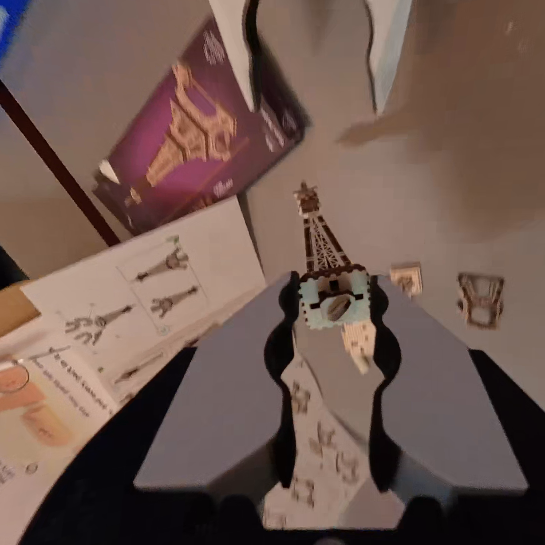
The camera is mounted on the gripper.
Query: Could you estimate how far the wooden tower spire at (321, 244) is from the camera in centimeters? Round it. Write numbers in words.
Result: Sixteen centimetres.
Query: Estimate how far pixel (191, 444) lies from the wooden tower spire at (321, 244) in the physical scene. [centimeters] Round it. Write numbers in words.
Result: Eleven centimetres.
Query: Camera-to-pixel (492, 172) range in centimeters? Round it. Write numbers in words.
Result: Twenty-four centimetres.
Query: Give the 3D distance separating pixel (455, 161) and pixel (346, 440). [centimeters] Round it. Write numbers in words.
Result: Thirty-one centimetres.
